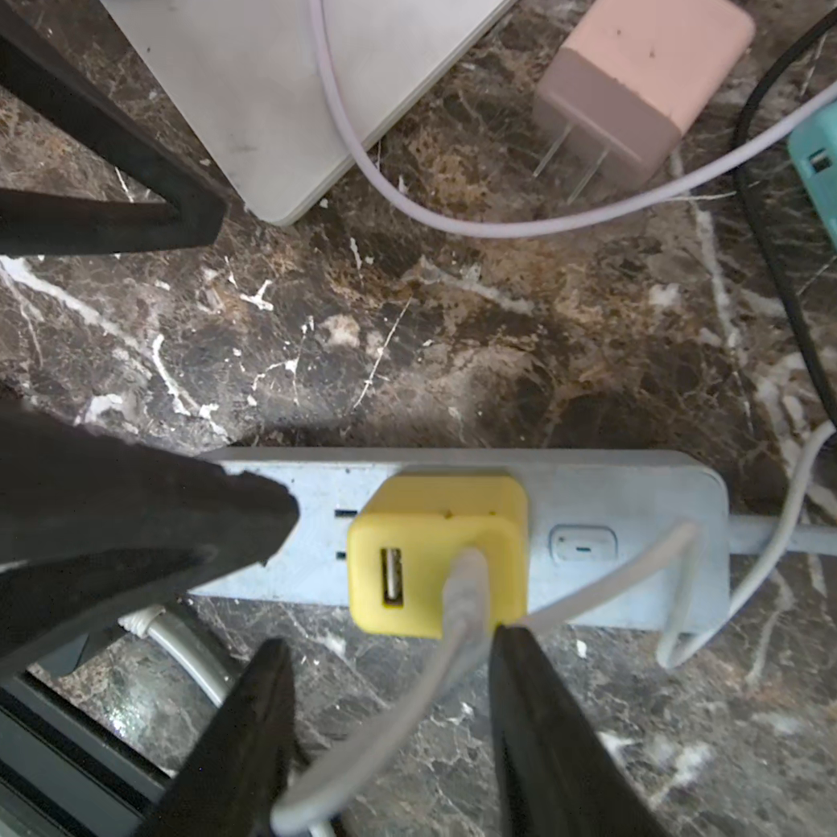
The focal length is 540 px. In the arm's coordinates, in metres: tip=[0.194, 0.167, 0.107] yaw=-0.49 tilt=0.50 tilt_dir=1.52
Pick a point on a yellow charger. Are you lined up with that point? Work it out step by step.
Yellow charger: at (427, 517)
Going straight down, the gripper lands at: (424, 595)
Offset right in the image ≈ 0.000 m
Offset up in the image ≈ 0.016 m
Image right, in the arm's axes = (cos(yaw), sin(yaw)) = (cos(-0.49), sin(-0.49)) = (0.882, -0.471)
Image up, in the arm's axes = (-sin(yaw), cos(yaw)) = (0.471, 0.882)
Move = offset right × image right + offset up × image up = 0.000 × (0.882, -0.471) + 0.016 × (0.471, 0.882) = (0.008, 0.014) m
Goal = tip + move = (0.194, 0.167) + (0.008, 0.014) = (0.202, 0.181) m
Distance to move = √(0.008² + 0.014²) = 0.016 m
Lined up (within 0.02 m)? 0.016 < 0.02, so yes
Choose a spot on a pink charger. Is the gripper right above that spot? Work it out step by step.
Pink charger: at (648, 57)
Going straight down, the gripper lands at: (424, 595)
Offset right in the image ≈ 0.052 m
Offset up in the image ≈ 0.125 m
Image right, in the arm's axes = (cos(yaw), sin(yaw)) = (cos(-0.49), sin(-0.49)) = (0.882, -0.471)
Image up, in the arm's axes = (-sin(yaw), cos(yaw)) = (0.471, 0.882)
Move = offset right × image right + offset up × image up = 0.052 × (0.882, -0.471) + 0.125 × (0.471, 0.882) = (0.105, 0.086) m
Goal = tip + move = (0.194, 0.167) + (0.105, 0.086) = (0.299, 0.253) m
Distance to move = √(0.105² + 0.086²) = 0.136 m
Lined up (within 0.02 m)? 0.136 ≥ 0.02, so no
